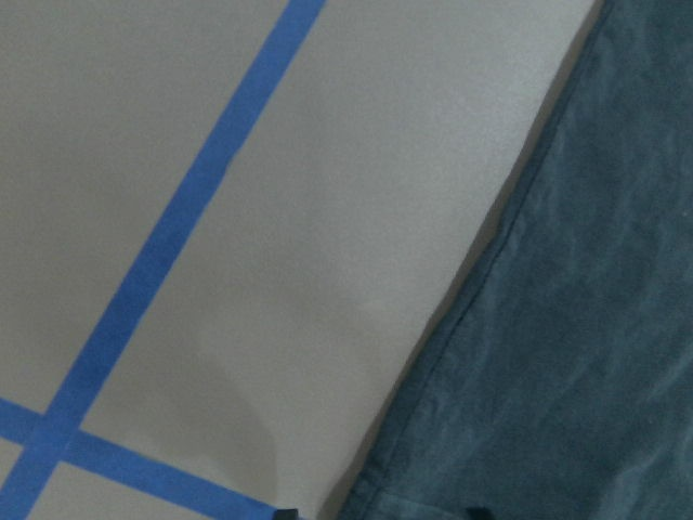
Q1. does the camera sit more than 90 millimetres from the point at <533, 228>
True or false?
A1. true

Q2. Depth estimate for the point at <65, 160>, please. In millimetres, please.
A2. 144 millimetres

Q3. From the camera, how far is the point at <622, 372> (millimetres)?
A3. 204 millimetres

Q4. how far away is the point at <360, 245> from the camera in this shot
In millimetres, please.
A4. 171 millimetres

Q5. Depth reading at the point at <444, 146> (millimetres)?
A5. 179 millimetres

